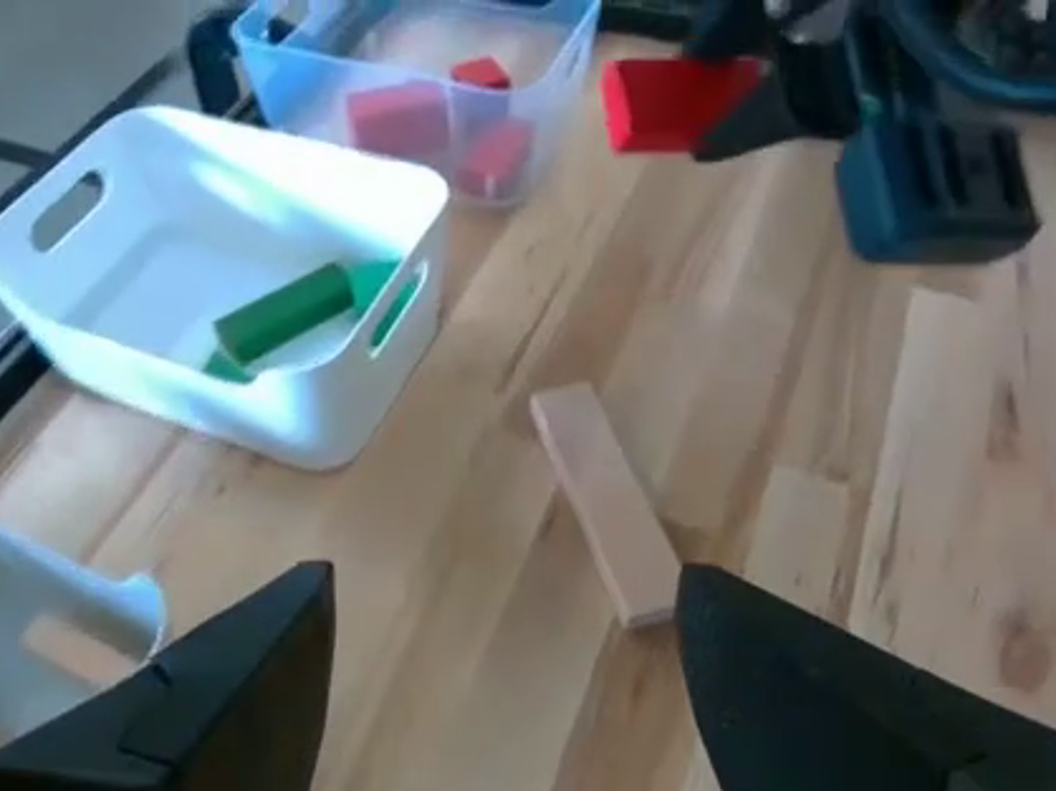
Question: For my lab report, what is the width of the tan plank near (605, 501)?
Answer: ~1.3in.

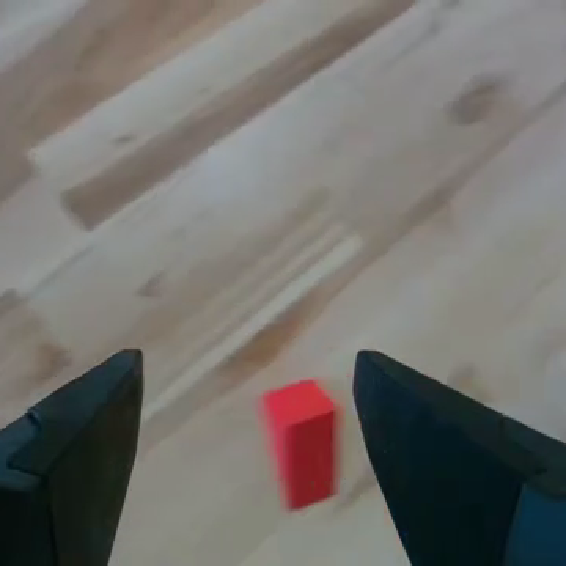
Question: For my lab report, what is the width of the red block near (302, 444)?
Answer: ~1.3in.

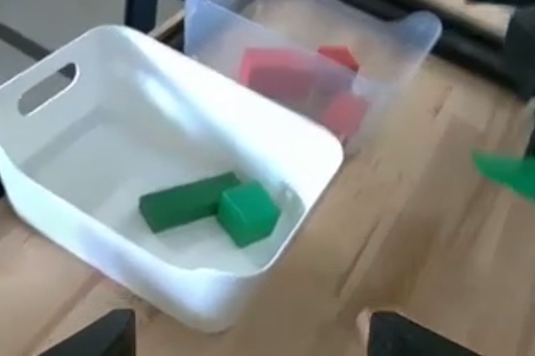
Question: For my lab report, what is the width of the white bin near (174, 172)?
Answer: ~8.3in.

